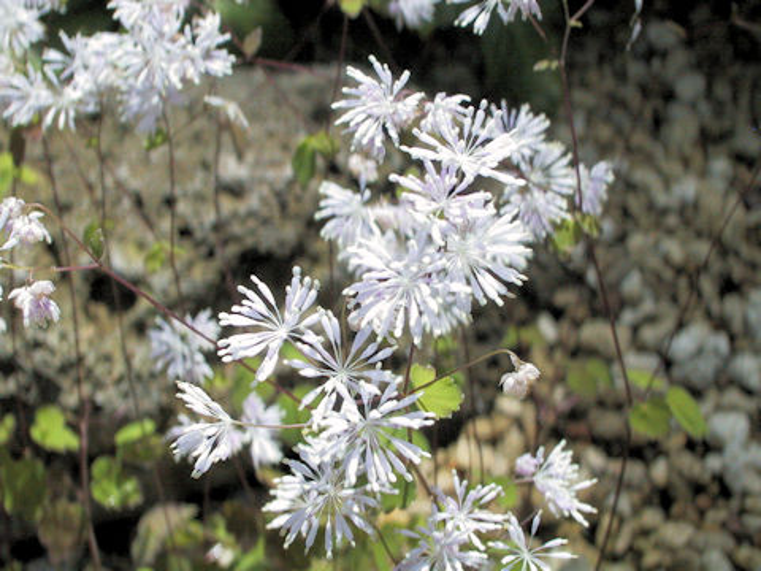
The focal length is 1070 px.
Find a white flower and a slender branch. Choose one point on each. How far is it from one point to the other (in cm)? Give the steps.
White flower: pixel (373, 435), depth: about 14.0 cm
Slender branch: pixel (173, 206), depth: about 20.3 cm
Gap across the image: about 5.1 cm
Depth gap = 20.3 - 14.0 = 6.3 cm
Distance = sqrt(gap across the image^2 + depth gap^2) = sqrt(5.1^2 + 6.3^2) = 8.1 cm
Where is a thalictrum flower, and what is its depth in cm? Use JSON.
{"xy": [268, 321], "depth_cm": 14.5}
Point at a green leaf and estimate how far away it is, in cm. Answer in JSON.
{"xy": [159, 530], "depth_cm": 21.9}
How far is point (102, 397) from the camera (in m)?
0.221
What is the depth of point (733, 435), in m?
0.241
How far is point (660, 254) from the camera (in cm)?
27.2
